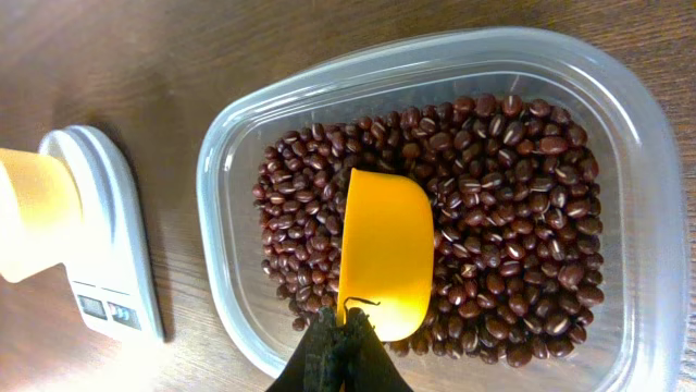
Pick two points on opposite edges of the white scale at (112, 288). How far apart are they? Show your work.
Actual size ≈ 21.5 cm
Edges: (77, 127), (126, 340)
Apparent size = √((126 - 77)² + (340 - 127)²) = 219 px
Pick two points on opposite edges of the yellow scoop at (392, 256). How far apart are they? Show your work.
Actual size ≈ 3.0 cm
Edges: (341, 252), (431, 259)
Apparent size = √((431 - 341)² + (259 - 252)²) = 90 px
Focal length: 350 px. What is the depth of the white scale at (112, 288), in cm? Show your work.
Depth = focal length · actual size / apparent size = 350 · 21.5 / 219 = 34.4 cm
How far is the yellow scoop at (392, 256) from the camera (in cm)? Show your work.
Depth = focal length · actual size / apparent size = 350 · 3.0 / 90 = 11.7 cm
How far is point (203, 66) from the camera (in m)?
0.260
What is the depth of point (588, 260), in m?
0.112
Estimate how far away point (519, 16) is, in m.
0.146
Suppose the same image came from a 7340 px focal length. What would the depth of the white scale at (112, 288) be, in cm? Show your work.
Depth = focal length · actual size / apparent size = 7340 · 21.5 / 219 = 720.6 cm
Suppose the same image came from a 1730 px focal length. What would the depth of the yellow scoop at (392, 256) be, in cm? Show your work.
Depth = focal length · actual size / apparent size = 1730 · 3.0 / 90 = 57.7 cm
